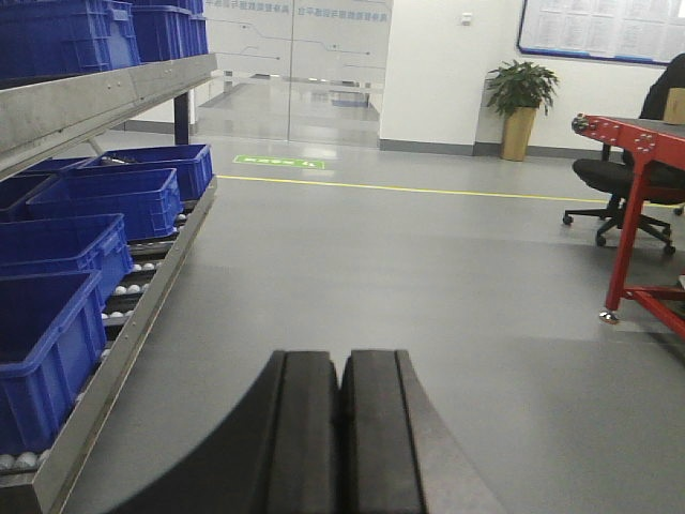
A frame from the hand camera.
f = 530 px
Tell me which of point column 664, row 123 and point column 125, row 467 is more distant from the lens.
Point column 664, row 123
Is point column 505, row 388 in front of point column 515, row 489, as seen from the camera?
No
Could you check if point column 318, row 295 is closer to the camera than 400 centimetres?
Yes
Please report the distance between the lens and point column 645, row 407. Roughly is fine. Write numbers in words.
One hundred sixty-seven centimetres
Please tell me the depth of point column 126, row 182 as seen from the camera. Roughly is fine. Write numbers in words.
One hundred ninety-five centimetres
